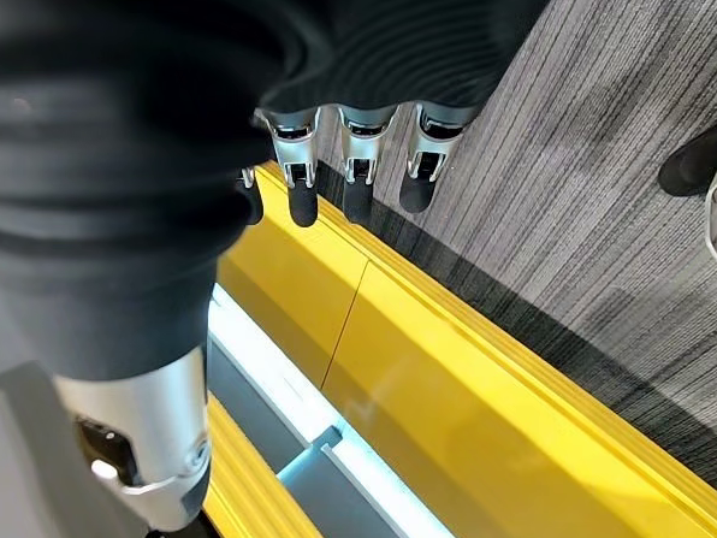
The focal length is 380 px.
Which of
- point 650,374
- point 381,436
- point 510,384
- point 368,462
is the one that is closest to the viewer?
point 510,384

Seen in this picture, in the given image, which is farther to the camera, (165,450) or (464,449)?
(464,449)

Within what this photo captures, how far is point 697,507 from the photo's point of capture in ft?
1.38

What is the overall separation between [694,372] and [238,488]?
2.147 ft

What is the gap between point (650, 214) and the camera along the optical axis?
1.804ft

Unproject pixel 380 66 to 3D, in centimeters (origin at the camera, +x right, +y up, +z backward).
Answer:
(0.4, 4.0, -7.7)

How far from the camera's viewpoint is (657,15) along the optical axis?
1.559 feet

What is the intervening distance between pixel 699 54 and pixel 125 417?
65.7cm

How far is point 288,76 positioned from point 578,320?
719 millimetres

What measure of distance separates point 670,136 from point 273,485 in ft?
2.08

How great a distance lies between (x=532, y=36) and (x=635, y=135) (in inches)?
7.80

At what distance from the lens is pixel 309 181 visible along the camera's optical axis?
0.18m

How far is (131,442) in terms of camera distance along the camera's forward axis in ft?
0.20

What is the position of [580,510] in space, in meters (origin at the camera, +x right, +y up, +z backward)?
(0.300, -0.327, -0.515)

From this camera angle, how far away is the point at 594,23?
515 millimetres

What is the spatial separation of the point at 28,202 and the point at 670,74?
2.148 ft

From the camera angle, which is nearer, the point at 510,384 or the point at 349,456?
the point at 510,384

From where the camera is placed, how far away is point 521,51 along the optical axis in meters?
0.58

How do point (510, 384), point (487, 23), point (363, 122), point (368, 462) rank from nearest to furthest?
point (487, 23)
point (363, 122)
point (510, 384)
point (368, 462)

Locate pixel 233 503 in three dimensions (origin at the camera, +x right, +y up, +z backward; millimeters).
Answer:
(-117, -221, -346)

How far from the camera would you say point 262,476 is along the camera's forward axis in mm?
373

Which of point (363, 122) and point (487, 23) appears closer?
point (487, 23)

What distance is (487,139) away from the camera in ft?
2.13
